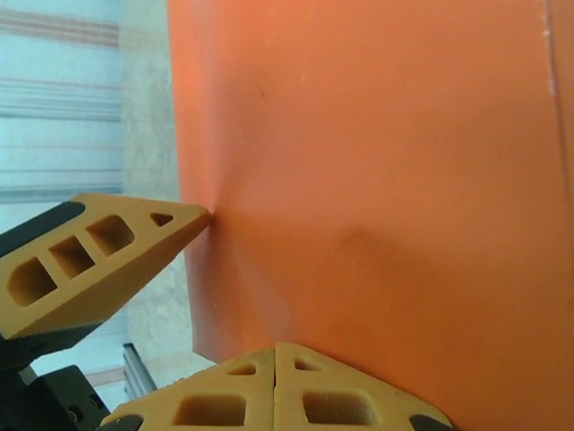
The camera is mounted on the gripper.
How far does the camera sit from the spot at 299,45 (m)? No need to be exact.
Roughly 0.08 m from the viewpoint.
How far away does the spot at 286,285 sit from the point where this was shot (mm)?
92 mm.
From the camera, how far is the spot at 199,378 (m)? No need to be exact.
Somewhere near 0.08 m.
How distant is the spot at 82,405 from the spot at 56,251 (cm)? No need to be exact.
~6 cm
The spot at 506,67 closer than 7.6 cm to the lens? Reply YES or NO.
YES.
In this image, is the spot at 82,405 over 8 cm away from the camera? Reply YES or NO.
YES.
